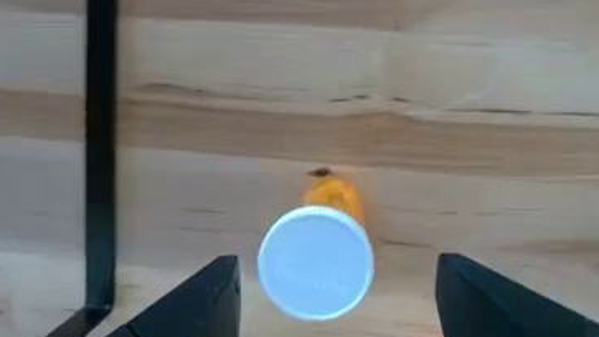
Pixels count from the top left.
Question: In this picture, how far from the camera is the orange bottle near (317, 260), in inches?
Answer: Roughly 4.8 in

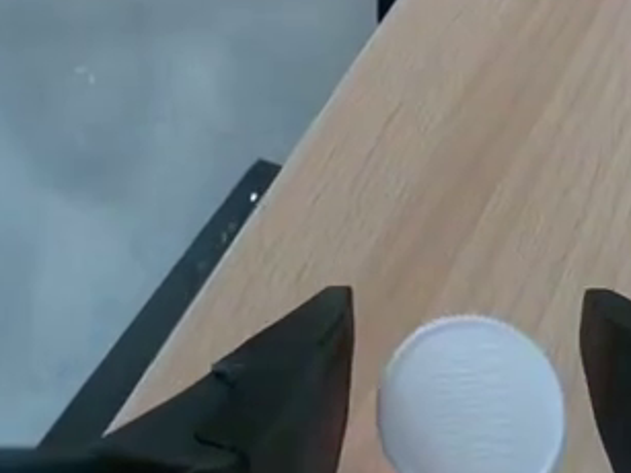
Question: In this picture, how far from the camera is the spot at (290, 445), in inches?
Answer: Roughly 2.8 in

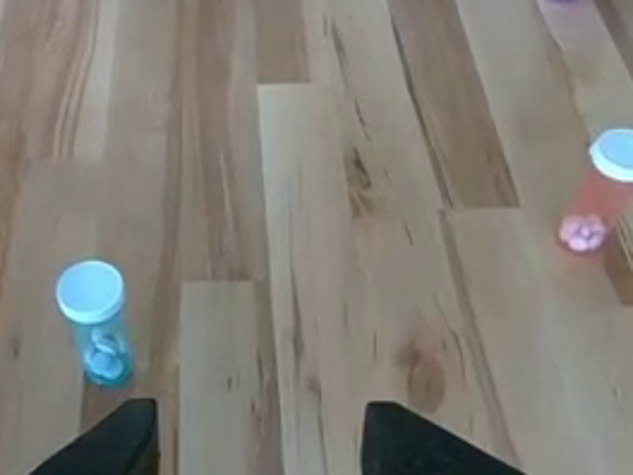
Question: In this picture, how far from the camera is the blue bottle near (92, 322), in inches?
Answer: Roughly 11.6 in

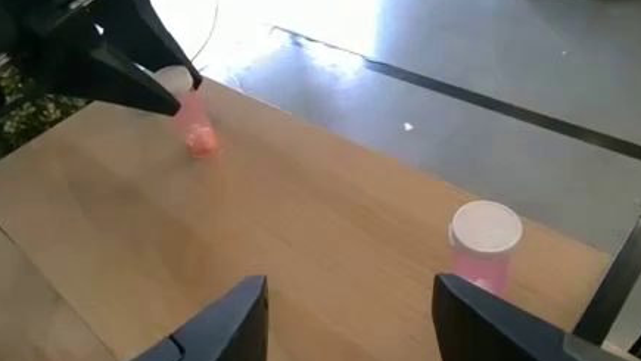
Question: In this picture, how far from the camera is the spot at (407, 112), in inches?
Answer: Roughly 75.1 in

